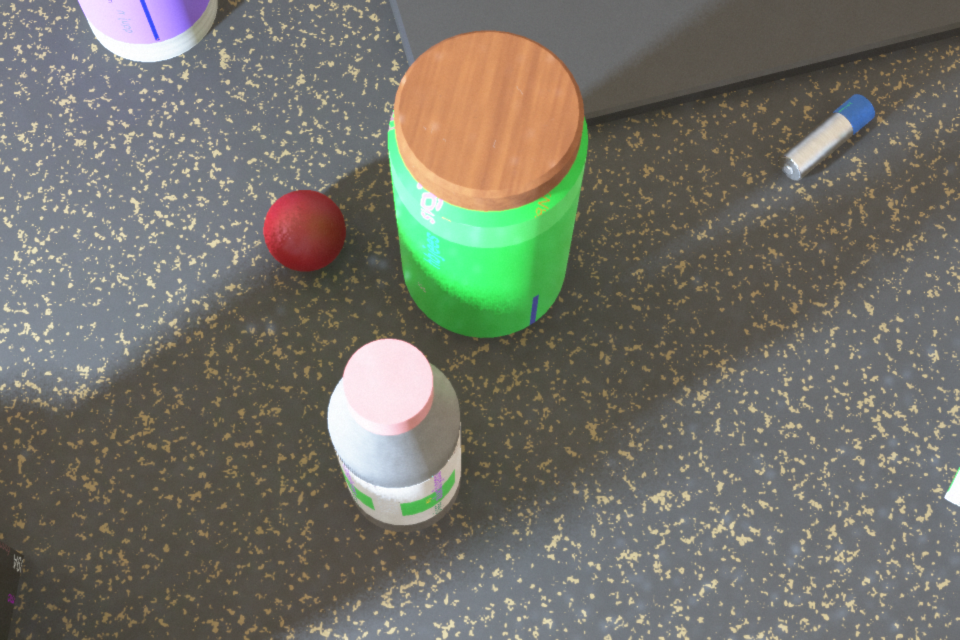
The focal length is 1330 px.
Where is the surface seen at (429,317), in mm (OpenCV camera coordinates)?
(-22, -1, 586)

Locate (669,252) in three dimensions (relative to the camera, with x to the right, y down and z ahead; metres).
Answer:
(0.086, -0.031, 0.605)

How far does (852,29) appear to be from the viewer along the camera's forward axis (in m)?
0.634

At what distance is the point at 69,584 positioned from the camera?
1.804 feet

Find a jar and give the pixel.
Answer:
[486,180]

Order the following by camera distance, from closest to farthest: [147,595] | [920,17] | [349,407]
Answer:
1. [349,407]
2. [147,595]
3. [920,17]

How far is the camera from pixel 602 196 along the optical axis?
0.615 m

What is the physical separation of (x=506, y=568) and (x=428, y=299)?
11.7 cm

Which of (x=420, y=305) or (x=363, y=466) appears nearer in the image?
(x=363, y=466)

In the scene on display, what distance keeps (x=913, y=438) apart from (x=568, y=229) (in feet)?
0.601

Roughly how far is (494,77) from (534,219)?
53mm

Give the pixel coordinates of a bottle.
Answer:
(397,436)

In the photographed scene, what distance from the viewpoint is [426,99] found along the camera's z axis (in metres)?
0.471

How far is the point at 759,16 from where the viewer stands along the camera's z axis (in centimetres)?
63.6

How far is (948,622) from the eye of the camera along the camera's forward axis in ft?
1.798

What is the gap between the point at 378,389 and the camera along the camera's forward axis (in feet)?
1.454

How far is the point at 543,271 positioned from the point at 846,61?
21.0 centimetres

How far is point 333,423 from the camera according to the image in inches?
18.70
